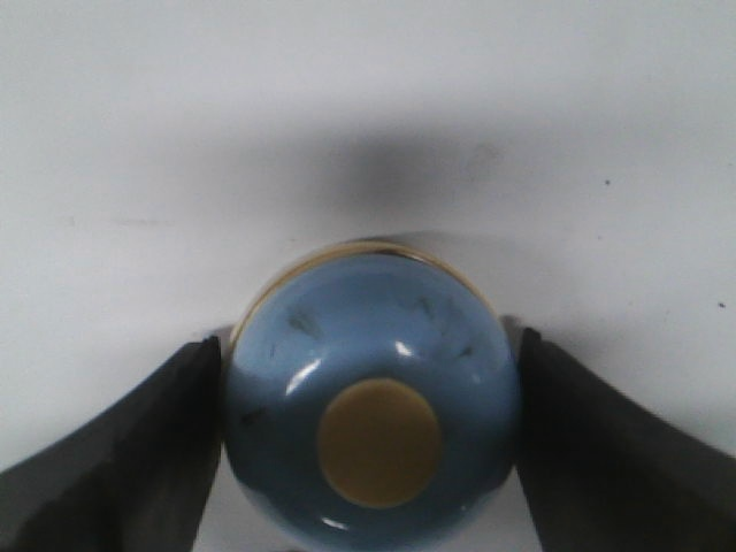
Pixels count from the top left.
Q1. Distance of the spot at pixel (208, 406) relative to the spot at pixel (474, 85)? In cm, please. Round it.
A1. 9 cm

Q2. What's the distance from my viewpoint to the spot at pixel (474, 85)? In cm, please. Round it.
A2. 13 cm

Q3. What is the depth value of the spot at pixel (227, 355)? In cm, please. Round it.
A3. 11 cm

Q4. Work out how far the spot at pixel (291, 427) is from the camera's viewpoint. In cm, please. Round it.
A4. 9 cm

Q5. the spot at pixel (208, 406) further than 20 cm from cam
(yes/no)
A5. no

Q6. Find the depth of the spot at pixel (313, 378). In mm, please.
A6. 94 mm

